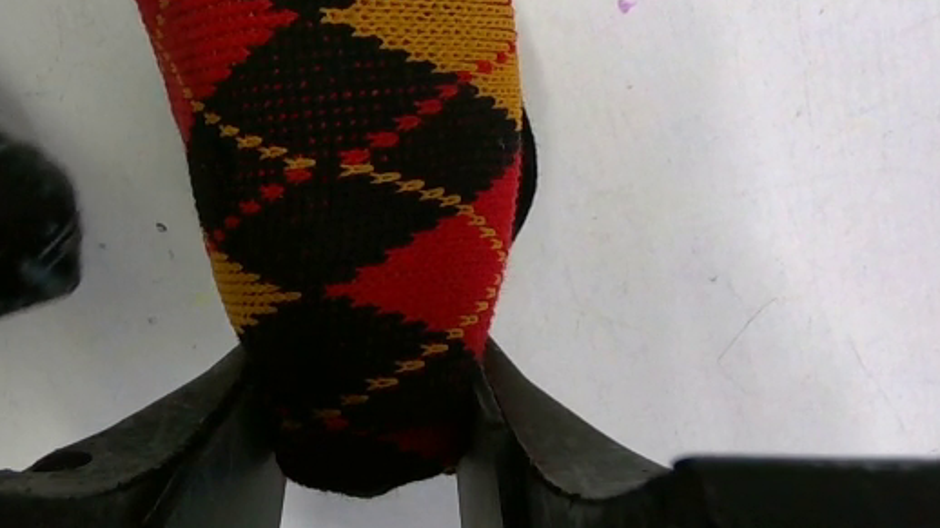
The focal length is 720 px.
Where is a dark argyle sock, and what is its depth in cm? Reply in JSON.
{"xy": [334, 39], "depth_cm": 9.0}
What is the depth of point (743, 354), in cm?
19.0
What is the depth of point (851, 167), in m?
0.178
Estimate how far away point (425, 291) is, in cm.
10.0
